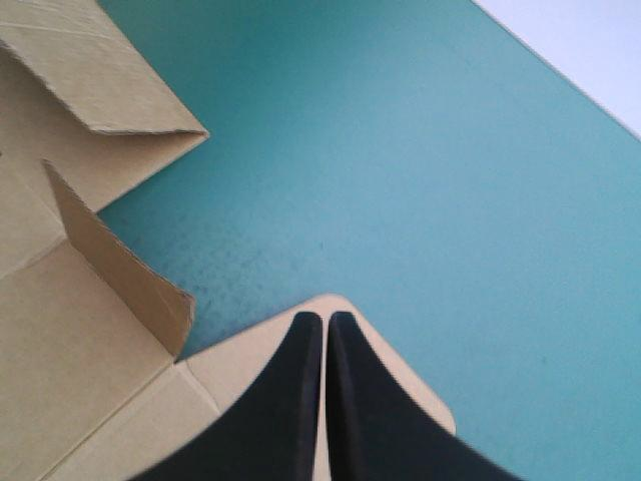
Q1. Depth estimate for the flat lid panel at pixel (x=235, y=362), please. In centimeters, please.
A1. 28.9 cm

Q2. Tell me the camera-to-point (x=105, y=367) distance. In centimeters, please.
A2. 27.4 cm

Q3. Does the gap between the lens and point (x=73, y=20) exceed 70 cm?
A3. no

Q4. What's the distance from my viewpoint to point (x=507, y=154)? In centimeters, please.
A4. 37.2 cm

